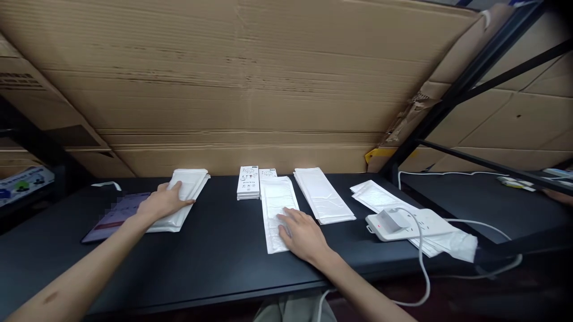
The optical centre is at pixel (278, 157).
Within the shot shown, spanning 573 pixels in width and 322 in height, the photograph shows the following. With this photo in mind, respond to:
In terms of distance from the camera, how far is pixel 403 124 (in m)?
0.45

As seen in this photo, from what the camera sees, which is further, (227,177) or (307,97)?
(227,177)

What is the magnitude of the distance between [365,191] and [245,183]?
15.92 inches

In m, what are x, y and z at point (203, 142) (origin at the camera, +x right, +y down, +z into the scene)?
(-0.250, -0.068, 0.456)

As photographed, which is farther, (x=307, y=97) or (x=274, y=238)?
(x=307, y=97)

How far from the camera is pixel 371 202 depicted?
1.419 feet

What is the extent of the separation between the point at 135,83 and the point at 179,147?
0.753 feet

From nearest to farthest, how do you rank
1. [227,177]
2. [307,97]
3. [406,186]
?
[307,97]
[227,177]
[406,186]

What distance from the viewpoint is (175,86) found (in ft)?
1.10

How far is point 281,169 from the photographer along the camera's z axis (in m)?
0.57

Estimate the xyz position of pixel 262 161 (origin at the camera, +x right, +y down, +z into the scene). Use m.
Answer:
(-0.066, 0.017, 0.533)

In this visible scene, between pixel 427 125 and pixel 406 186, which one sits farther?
pixel 406 186

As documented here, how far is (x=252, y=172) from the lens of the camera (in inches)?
19.49

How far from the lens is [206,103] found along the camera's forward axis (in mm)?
376

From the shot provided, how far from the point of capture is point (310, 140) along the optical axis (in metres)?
0.51

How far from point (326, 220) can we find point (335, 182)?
214 mm

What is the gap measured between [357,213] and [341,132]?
35.0 centimetres

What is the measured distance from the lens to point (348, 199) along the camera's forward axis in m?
0.44

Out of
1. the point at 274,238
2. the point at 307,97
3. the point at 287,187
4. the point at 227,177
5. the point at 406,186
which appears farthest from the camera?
the point at 406,186

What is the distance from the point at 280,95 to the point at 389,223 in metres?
0.53

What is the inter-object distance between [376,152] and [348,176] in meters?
0.17

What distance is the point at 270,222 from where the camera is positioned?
361 mm

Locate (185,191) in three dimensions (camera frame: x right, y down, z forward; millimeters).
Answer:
(-272, 129, 398)
